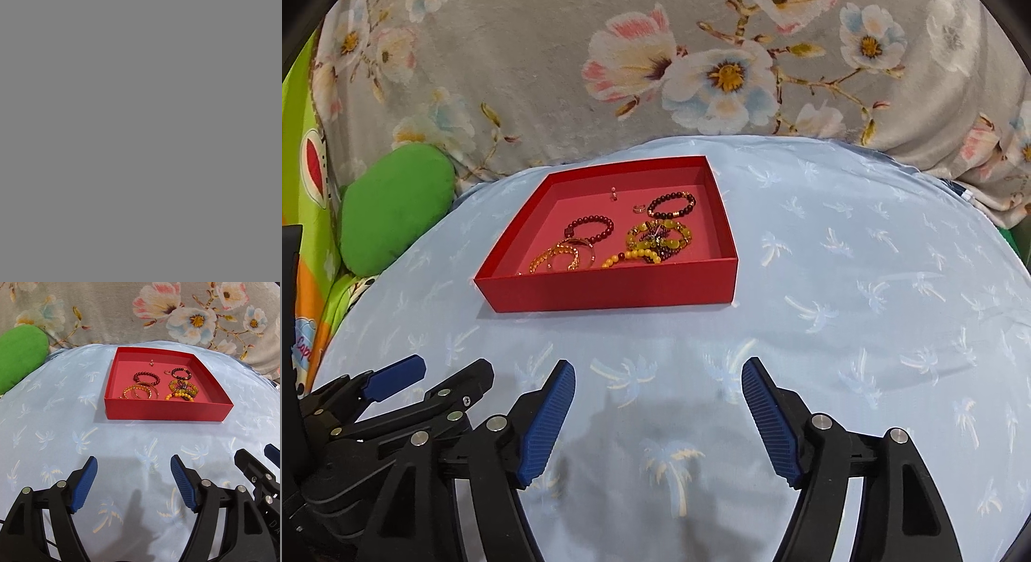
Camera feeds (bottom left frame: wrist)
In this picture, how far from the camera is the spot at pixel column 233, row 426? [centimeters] The spot at pixel column 233, row 426 has a depth from the camera of 24.4 centimeters.
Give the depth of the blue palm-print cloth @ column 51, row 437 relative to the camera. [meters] Seen from the camera, the blue palm-print cloth @ column 51, row 437 lies at a depth of 0.194 meters.
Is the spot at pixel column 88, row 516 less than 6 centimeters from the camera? Nope.
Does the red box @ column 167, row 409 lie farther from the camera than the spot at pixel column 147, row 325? Nope.
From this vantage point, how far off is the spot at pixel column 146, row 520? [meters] Measured from the camera, the spot at pixel column 146, row 520 is 0.135 meters away.
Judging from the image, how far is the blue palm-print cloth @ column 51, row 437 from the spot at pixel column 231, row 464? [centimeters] The blue palm-print cloth @ column 51, row 437 and the spot at pixel column 231, row 464 sit about 32.1 centimeters from each other.
